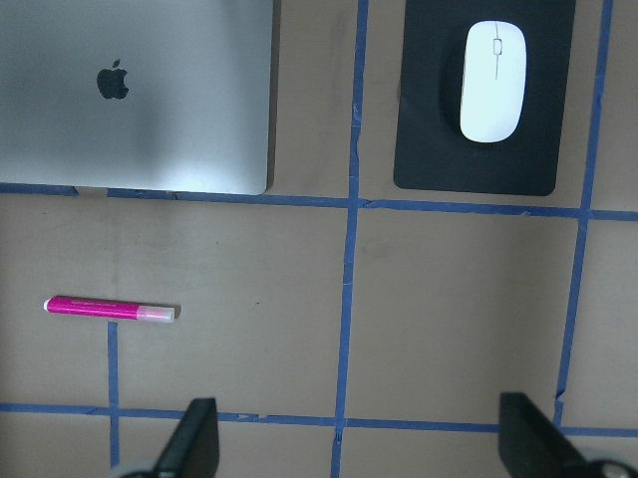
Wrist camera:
sideways and up-down end effector shift to the mouse: right: 15.0 cm; up: 17.5 cm
sideways and up-down end effector shift to the notebook: left: 18.1 cm; up: 13.1 cm
lateral correction for the pen: left
the pen approach depth from fingertips: 31.7 cm
end effector to the mouse axial: 29.9 cm
